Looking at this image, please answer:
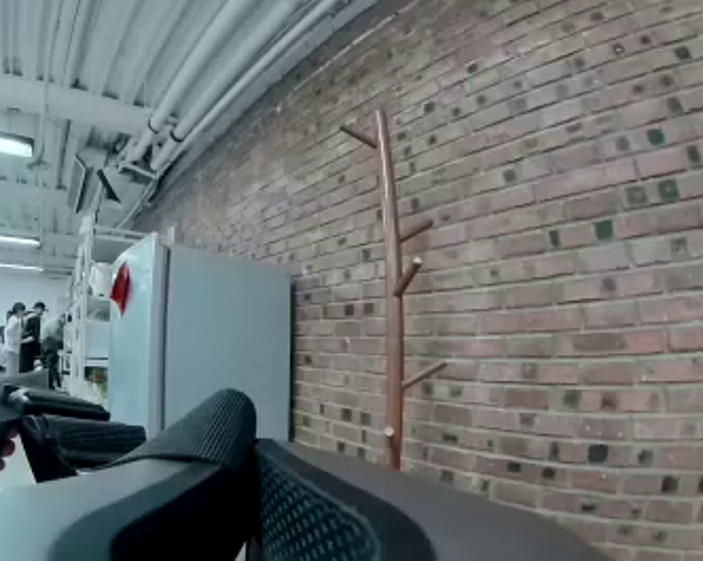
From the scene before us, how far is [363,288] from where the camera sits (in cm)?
104.5

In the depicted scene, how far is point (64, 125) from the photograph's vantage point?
1.800m

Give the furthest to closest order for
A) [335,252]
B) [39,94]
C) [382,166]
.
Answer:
[39,94] → [335,252] → [382,166]

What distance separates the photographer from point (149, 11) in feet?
3.882

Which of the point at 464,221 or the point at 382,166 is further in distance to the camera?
the point at 464,221

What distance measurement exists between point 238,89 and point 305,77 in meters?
0.368

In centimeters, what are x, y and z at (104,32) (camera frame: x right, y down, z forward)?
(-130.0, -148.8, 121.1)

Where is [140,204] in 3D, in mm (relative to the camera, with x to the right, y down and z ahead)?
(-1999, -782, 2603)

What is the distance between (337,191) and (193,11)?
134.1 cm

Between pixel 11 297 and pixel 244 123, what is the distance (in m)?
3.916

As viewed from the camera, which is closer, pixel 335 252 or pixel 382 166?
pixel 382 166

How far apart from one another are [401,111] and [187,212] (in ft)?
5.647

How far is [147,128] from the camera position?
1.614m

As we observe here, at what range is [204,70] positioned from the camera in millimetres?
1596

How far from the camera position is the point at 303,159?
4.249 feet

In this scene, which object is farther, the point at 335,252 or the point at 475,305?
the point at 335,252

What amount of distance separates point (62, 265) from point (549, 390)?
4.734 m

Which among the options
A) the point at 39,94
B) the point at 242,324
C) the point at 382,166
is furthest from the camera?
the point at 39,94

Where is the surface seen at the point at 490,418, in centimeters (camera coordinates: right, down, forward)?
(35.2, 32.8, 75.5)

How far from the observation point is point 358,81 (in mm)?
1137

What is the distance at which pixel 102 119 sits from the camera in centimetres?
169.9

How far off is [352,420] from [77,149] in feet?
10.532

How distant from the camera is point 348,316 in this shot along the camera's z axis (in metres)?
1.072
